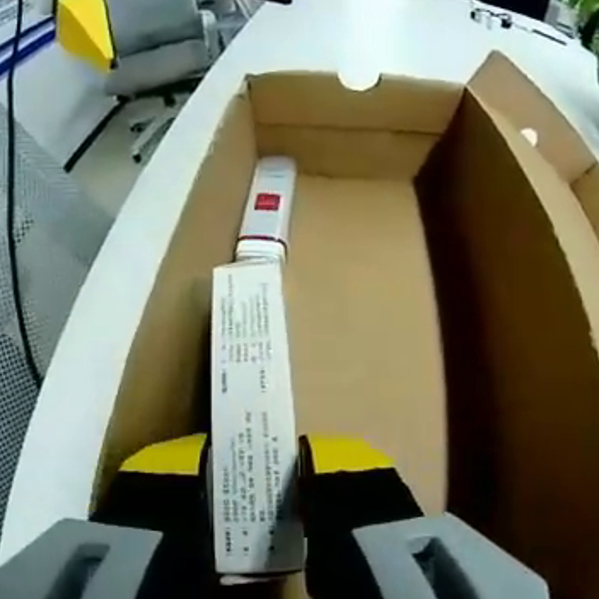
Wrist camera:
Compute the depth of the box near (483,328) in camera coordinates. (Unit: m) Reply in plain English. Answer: Along the camera's viewing axis, the box near (483,328) is 0.161m out.
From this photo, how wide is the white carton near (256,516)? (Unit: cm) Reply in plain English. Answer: The width across the white carton near (256,516) works out to 2.7cm.
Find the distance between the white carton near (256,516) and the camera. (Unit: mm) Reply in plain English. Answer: From the lens, the white carton near (256,516) is about 88mm away.
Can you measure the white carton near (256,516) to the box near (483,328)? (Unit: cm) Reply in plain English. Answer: The white carton near (256,516) and the box near (483,328) are 14.6cm apart.
